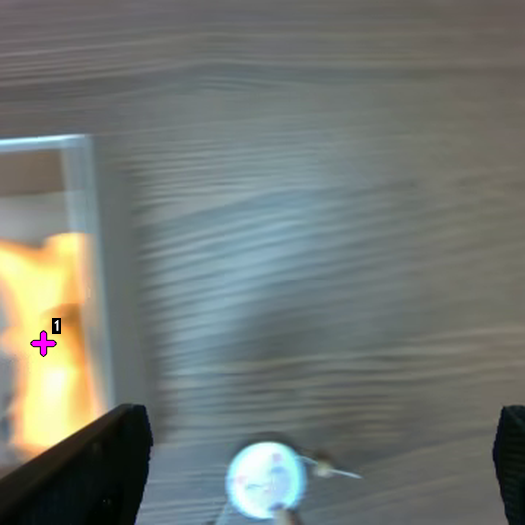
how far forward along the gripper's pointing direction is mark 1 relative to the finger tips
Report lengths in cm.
14.4 centimetres

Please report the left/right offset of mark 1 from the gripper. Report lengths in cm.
15.1 centimetres to the left

